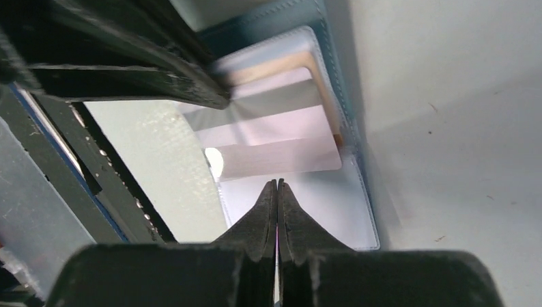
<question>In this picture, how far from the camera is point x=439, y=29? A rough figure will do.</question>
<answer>4 inches</answer>
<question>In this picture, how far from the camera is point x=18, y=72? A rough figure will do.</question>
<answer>4 inches</answer>
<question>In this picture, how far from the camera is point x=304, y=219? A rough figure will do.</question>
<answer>4 inches</answer>
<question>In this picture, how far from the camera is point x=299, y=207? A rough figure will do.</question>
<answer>4 inches</answer>
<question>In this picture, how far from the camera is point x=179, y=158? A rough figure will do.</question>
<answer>8 inches</answer>
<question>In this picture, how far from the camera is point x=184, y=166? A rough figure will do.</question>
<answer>8 inches</answer>
